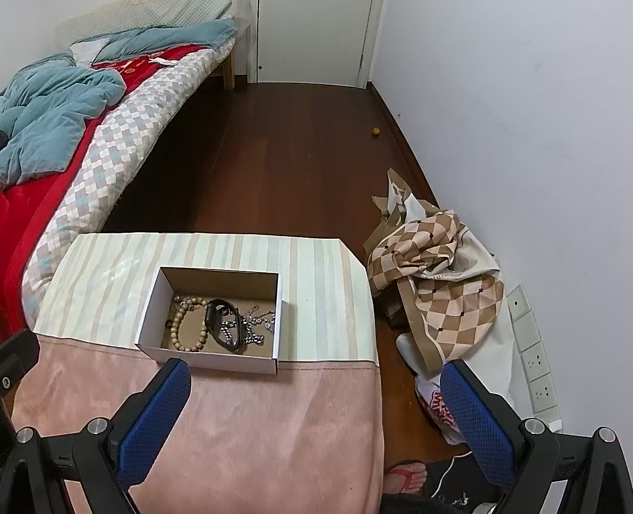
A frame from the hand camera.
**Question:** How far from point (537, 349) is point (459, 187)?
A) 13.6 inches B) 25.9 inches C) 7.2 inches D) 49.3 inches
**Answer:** B) 25.9 inches

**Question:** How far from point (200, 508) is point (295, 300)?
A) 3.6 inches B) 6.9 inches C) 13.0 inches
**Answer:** C) 13.0 inches

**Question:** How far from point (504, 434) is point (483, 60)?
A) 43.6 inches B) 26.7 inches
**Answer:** A) 43.6 inches

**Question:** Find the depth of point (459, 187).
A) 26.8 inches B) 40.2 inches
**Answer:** B) 40.2 inches

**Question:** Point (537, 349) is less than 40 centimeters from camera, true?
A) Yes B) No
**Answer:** B) No

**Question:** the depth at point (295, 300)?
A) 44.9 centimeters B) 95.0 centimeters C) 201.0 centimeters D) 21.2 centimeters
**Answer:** A) 44.9 centimeters

